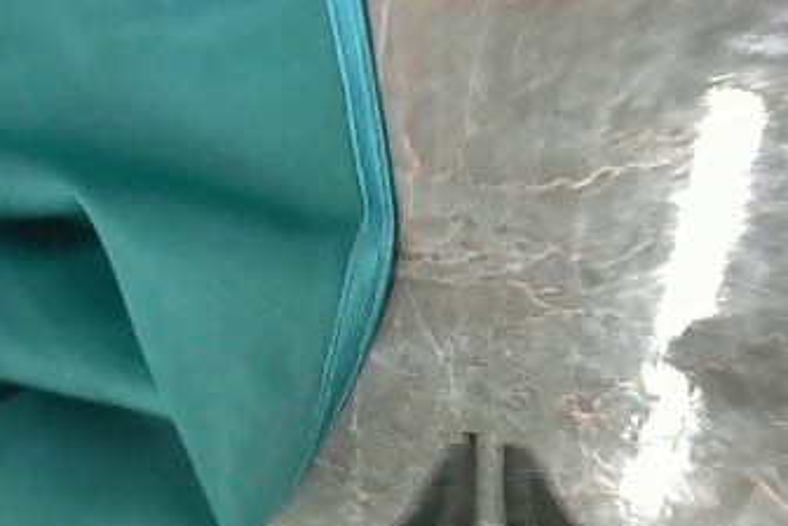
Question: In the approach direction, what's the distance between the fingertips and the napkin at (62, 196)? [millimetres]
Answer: 94 millimetres

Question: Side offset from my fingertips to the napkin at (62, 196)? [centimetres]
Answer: 10.7 centimetres left

